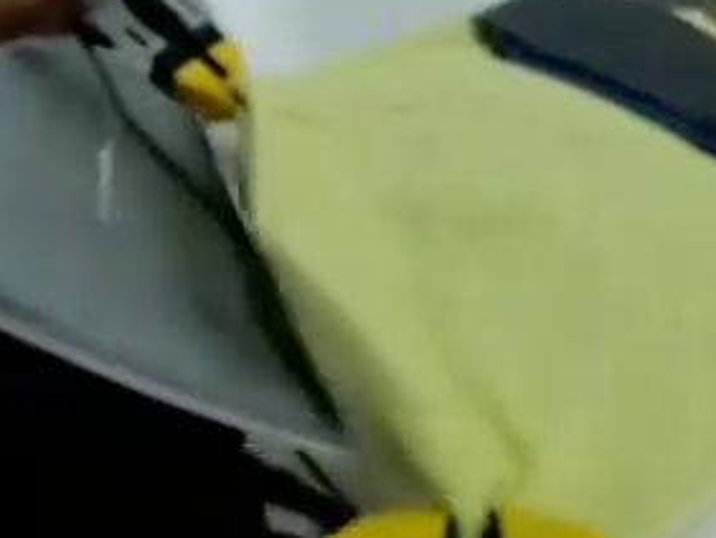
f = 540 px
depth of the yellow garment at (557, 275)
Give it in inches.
6.9

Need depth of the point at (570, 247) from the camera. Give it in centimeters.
18.3

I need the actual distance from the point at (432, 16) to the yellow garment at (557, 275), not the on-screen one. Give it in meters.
0.346

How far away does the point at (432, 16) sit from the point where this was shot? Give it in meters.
0.436

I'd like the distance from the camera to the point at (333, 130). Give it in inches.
11.2

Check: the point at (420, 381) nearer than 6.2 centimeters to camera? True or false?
false

